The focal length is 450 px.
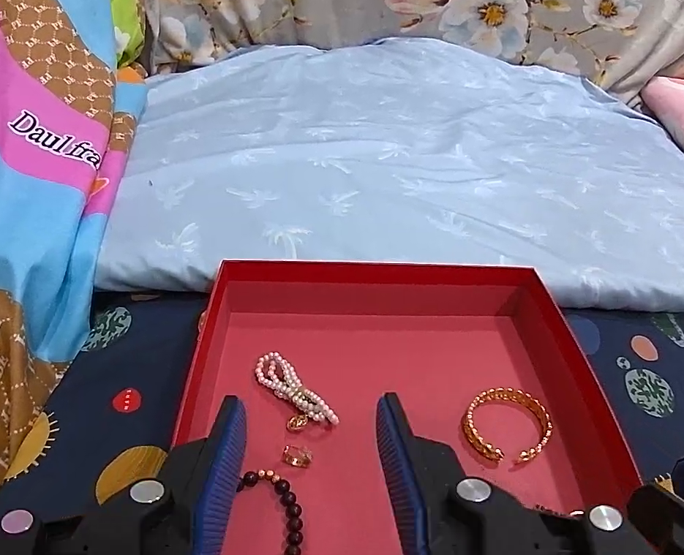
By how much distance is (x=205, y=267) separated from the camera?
0.330m

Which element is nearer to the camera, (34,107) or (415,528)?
(415,528)

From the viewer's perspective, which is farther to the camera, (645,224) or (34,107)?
(645,224)

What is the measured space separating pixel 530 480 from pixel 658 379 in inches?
6.77

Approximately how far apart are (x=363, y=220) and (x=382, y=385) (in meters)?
0.161

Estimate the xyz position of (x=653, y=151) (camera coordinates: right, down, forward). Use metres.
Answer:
(0.653, -0.263, 0.746)

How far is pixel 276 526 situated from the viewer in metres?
0.207

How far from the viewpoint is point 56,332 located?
0.958 feet

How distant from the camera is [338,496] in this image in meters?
0.226

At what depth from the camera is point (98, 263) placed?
325mm

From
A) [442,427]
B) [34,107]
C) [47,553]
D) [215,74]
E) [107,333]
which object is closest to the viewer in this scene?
[47,553]

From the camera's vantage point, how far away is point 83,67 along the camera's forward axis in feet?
1.491

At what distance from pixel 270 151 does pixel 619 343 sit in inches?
16.14

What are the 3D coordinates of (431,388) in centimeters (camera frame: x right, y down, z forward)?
(6.1, 7.4, 29.2)

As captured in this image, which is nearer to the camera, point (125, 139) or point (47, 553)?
point (47, 553)

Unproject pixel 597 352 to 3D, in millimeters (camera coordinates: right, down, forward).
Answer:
(213, 60, 328)

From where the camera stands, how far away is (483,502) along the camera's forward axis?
0.073 metres

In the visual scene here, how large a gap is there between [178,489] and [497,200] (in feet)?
1.430

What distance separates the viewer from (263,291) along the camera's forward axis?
0.328 metres

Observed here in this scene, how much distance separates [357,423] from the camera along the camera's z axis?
267 millimetres

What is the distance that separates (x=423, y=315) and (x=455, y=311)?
0.085 feet

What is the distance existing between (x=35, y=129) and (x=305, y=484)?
1.392 feet

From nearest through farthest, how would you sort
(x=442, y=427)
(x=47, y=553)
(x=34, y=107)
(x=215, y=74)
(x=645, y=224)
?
(x=47, y=553) < (x=442, y=427) < (x=34, y=107) < (x=645, y=224) < (x=215, y=74)
